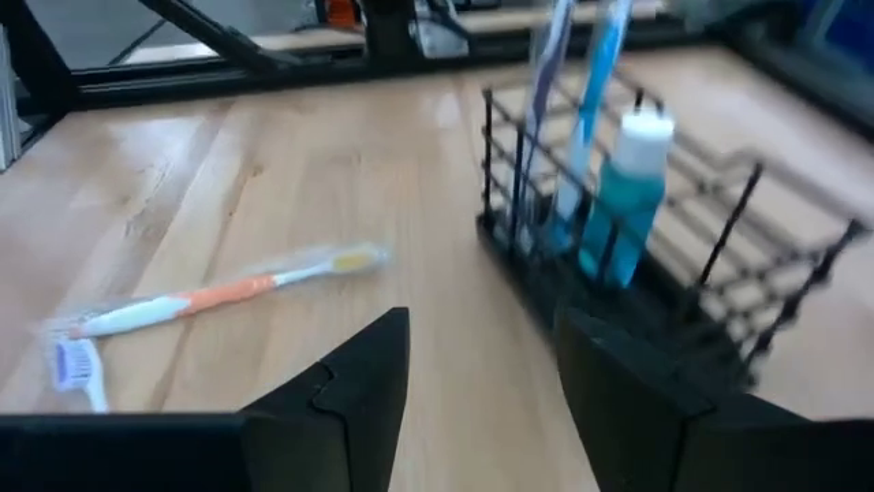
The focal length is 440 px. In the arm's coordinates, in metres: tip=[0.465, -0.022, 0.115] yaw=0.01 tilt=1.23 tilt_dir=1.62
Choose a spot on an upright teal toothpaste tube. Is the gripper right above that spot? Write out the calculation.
Upright teal toothpaste tube: at (626, 192)
Going straight down, the gripper lands: below the image
Offset right in the image ~ 0.071 m
Offset up in the image ~ 0.098 m
Image right, in the arm's axes = (cos(yaw), sin(yaw)) = (cos(0.01), sin(0.01)) = (1.000, 0.010)
Image up, in the arm's axes = (-sin(yaw), cos(yaw)) = (-0.010, 1.000)
Move = offset right * image right + offset up * image up = 0.071 * (1.000, 0.010) + 0.098 * (-0.010, 1.000) = (0.070, 0.099) m
Target = tip + move = (0.465, -0.022) + (0.070, 0.099) = (0.535, 0.077) m
Distance to move = sqrt(0.070**2 + 0.099**2) = 0.121 m
Lined up (within 0.02 m)? 0.121 >= 0.02, so no
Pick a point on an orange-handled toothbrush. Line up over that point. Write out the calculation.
Orange-handled toothbrush: at (205, 301)
Going straight down, the gripper lands: below the image
Offset right in the image ~ -0.160 m
Offset up in the image ~ 0.106 m
Image right, in the arm's axes = (cos(yaw), sin(yaw)) = (cos(0.01), sin(0.01)) = (1.000, 0.010)
Image up, in the arm's axes = (-sin(yaw), cos(yaw)) = (-0.010, 1.000)
Move = offset right * image right + offset up * image up = -0.160 * (1.000, 0.010) + 0.106 * (-0.010, 1.000) = (-0.161, 0.104) m
Target = tip + move = (0.465, -0.022) + (-0.161, 0.104) = (0.304, 0.082) m
Distance to move = sqrt((-0.161)**2 + 0.104**2) = 0.192 m
Lined up before the move (within 0.02 m)? 0.192 >= 0.02, so no
